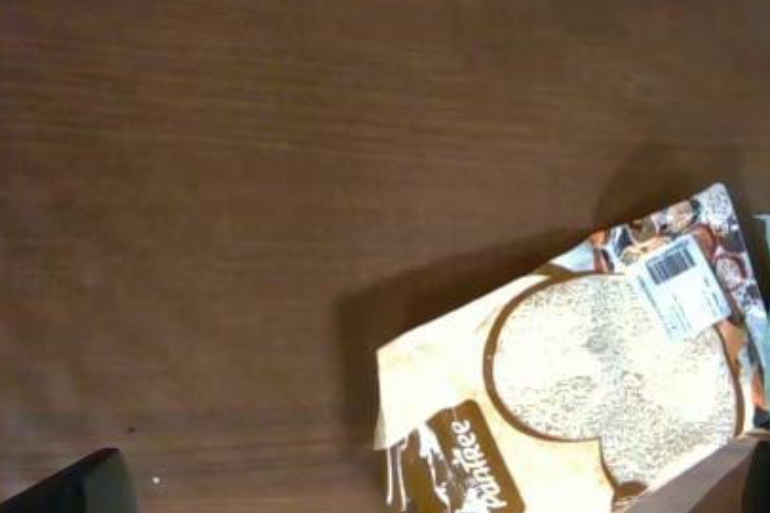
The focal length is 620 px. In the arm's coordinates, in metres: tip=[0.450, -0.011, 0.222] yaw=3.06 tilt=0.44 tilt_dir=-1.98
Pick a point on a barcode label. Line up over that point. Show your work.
Barcode label: pixel (666, 266)
Where the gripper would land: (373, 309)
Offset right in the image: about 0.157 m
Offset up in the image: about 0.024 m
Image right, in the arm's axes = (cos(yaw), sin(yaw)) = (cos(3.06), sin(3.06)) = (-0.997, 0.082)
Image up, in the arm's axes = (-sin(yaw), cos(yaw)) = (-0.082, -0.997)
Move = offset right * image right + offset up * image up = 0.157 * (-0.997, 0.082) + 0.024 * (-0.082, -0.997) = (-0.158, -0.011) m
New position = tip + move = (0.450, -0.011) + (-0.158, -0.011) = (0.292, -0.022) m
Length of the move = sqrt((-0.158)^2 + (-0.011)^2) = 0.158 m
Lined up before the move (within 0.02 m)? 0.158 >= 0.02, so no
